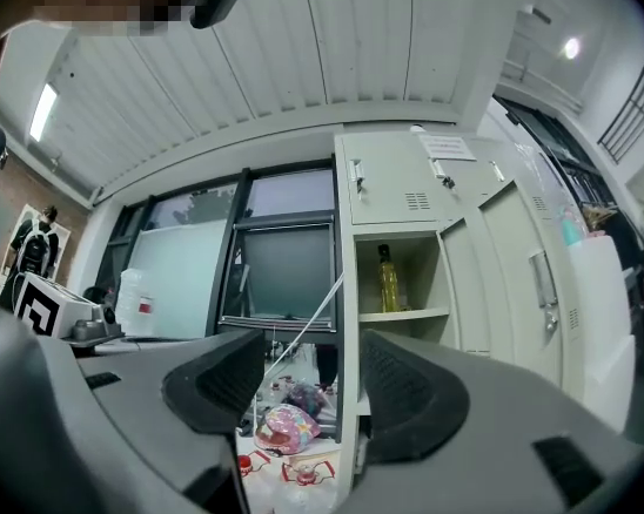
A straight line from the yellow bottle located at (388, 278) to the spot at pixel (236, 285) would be 123.1 cm long.
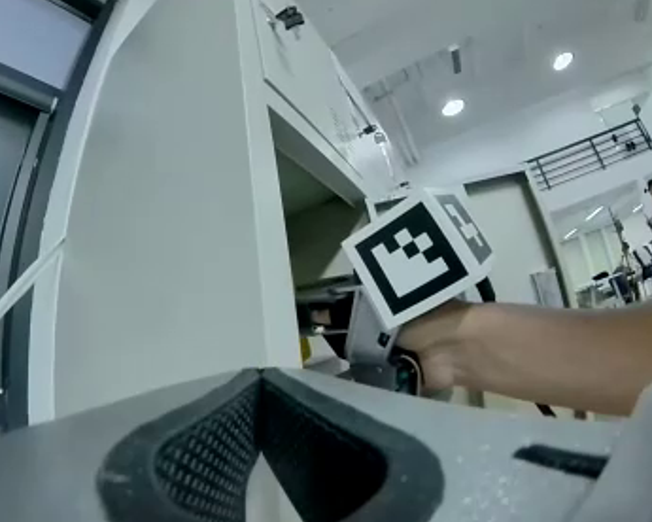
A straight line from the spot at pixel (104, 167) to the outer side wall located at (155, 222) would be 20.9 cm long.
